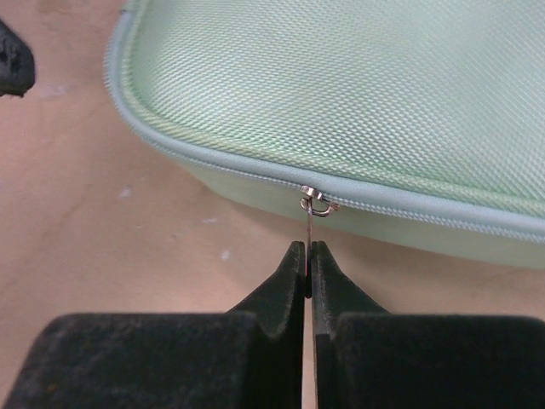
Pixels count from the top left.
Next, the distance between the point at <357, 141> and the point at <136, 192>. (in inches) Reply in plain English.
Measured point to point, the point at <357, 141> and the point at <136, 192> are 6.1 in apart.
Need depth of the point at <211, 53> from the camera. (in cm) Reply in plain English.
From the lens, the point at <211, 53> is about 12.7 cm away.
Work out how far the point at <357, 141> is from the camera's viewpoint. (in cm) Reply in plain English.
The point at <357, 141> appears at a camera distance of 11.0 cm.
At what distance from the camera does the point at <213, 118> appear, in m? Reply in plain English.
The point at <213, 118> sits 0.121 m from the camera.
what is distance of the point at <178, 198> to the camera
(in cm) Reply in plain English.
The point at <178, 198> sits 22.0 cm from the camera.
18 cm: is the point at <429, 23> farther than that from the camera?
No.
